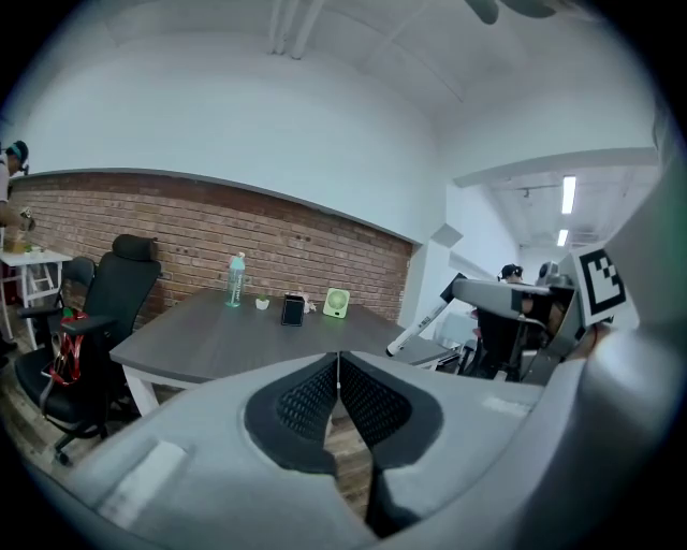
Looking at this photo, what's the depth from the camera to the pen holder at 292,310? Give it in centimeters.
roughly 68.6 centimeters
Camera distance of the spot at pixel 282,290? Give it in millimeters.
roughly 1115 millimeters
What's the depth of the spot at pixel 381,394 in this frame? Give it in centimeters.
roughly 6.8 centimeters
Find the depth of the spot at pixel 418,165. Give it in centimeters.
roughly 139.1 centimeters
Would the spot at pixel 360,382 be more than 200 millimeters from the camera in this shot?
no
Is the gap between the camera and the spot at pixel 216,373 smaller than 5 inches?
no
